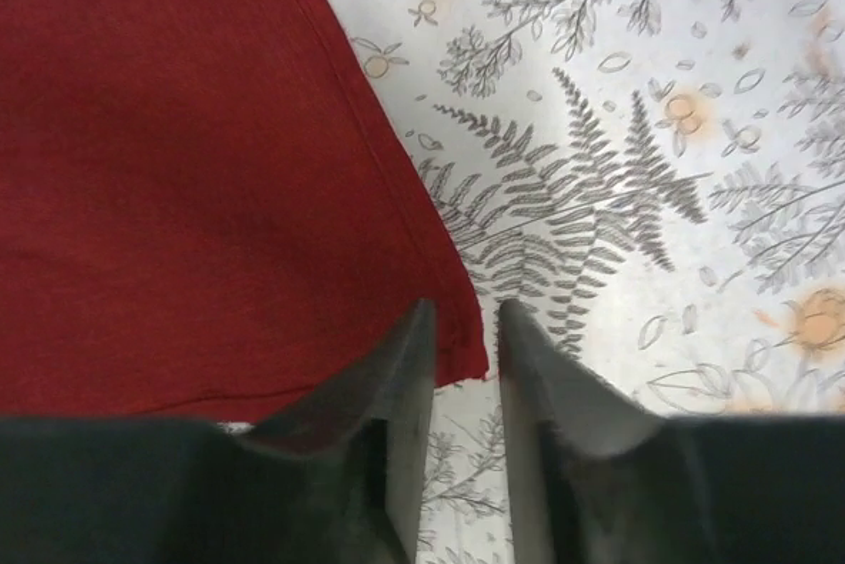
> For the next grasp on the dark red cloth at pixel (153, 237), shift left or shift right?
left
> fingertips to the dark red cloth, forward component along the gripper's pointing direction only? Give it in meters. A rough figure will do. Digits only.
0.06
